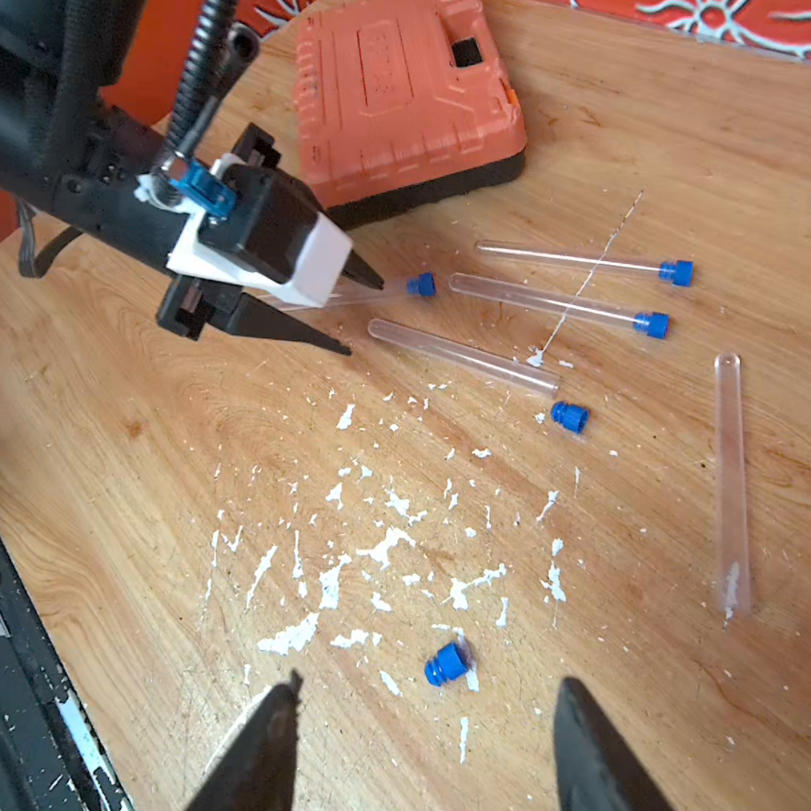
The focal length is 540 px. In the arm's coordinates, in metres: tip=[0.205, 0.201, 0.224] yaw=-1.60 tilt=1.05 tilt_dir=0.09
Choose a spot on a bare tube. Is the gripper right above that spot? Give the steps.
Bare tube: at (731, 476)
Where the gripper would land: (512, 754)
Offset right in the image: about 0.135 m
Offset up in the image: about 0.129 m
Image right, in the arm's axes = (cos(yaw), sin(yaw)) = (cos(-1.60), sin(-1.60)) = (-0.029, -1.000)
Image up, in the arm's axes = (-sin(yaw), cos(yaw)) = (1.000, -0.029)
Move = offset right * image right + offset up * image up = 0.135 * (-0.029, -1.000) + 0.129 * (1.000, -0.029) = (0.125, -0.139) m
Goal = tip + move = (0.205, 0.201) + (0.125, -0.139) = (0.330, 0.062) m
Length of the move = sqrt(0.125^2 + (-0.139)^2) = 0.187 m
Lined up (within 0.02 m)? 0.187 >= 0.02, so no
